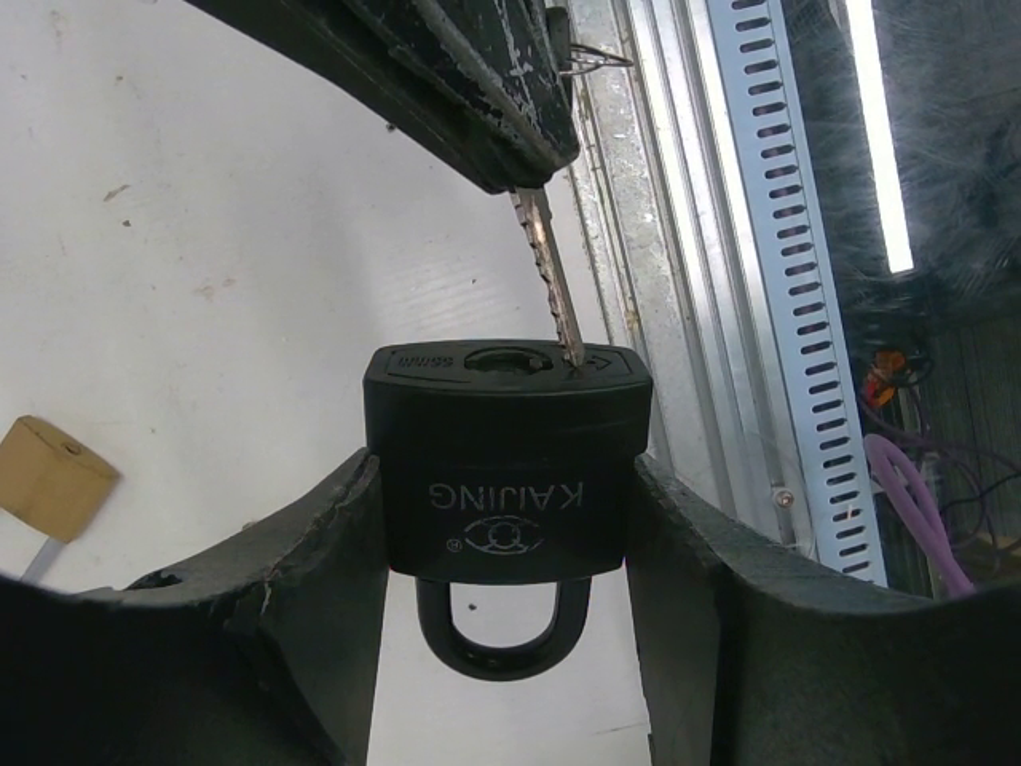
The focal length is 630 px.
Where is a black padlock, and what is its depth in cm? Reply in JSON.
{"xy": [508, 447], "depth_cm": 12.1}
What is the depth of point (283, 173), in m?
0.326
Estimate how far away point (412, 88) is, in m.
0.100
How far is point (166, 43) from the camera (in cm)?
31.7
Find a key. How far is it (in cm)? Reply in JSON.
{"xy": [530, 200], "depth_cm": 11.8}
